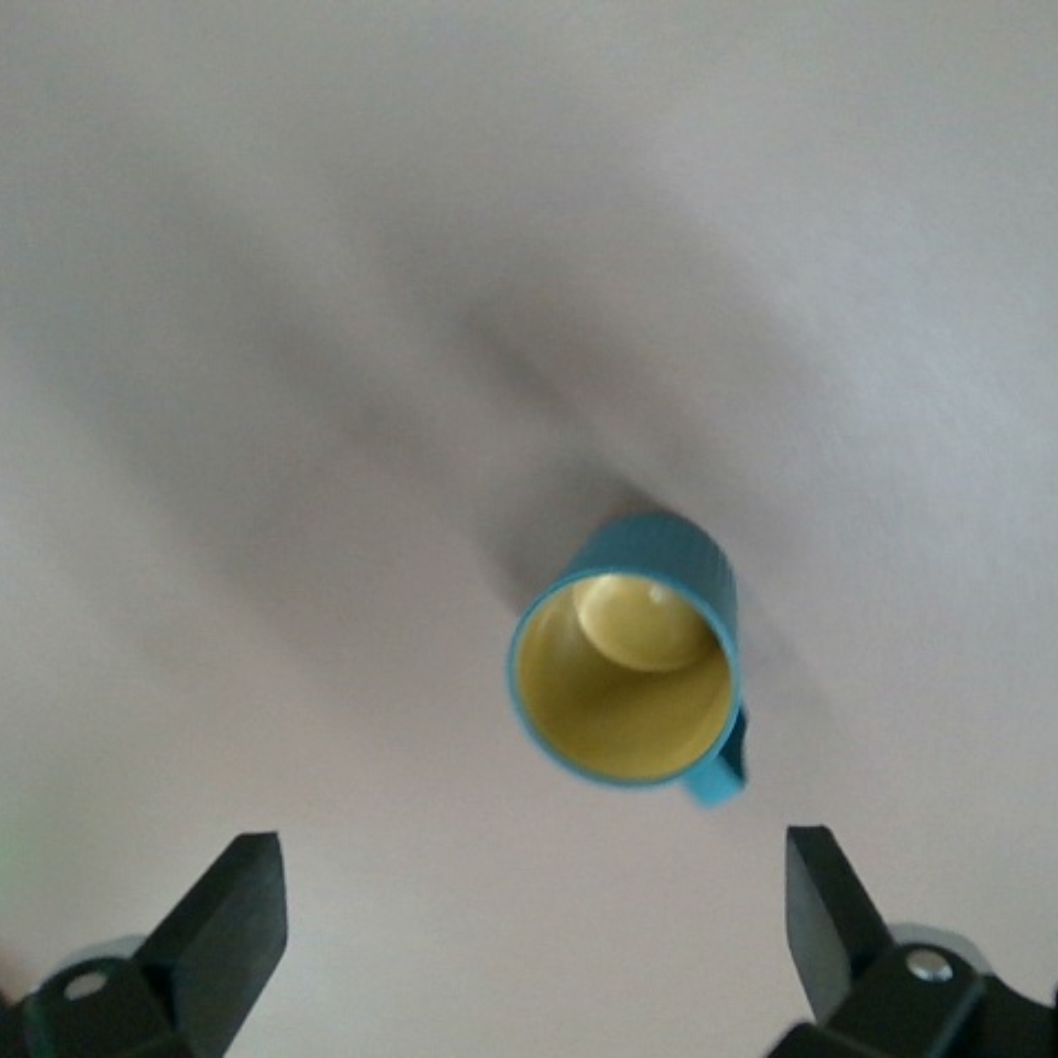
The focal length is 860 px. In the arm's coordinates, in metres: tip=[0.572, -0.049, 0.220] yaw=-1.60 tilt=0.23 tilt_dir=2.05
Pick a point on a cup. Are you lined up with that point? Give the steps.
Cup: pixel (629, 673)
Spot straight below the gripper: (661, 558)
Gap right in the image ≈ -0.013 m
Gap up in the image ≈ -0.049 m
Image right, in the arm's axes = (cos(yaw), sin(yaw)) = (cos(-1.60), sin(-1.60)) = (-0.029, -1.000)
Image up, in the arm's axes = (-sin(yaw), cos(yaw)) = (1.000, -0.029)
Move = gap right × image right + gap up × image up = -0.013 × (-0.029, -1.000) + (-0.049) × (1.000, -0.029) = (-0.049, 0.014) m
Target = tip + move = (0.572, -0.049) + (-0.049, 0.014) = (0.523, -0.035) m
Distance to move = √((-0.049)² + 0.014²) = 0.051 m
Lined up (within 0.02 m)? 0.051 ≥ 0.02, so no
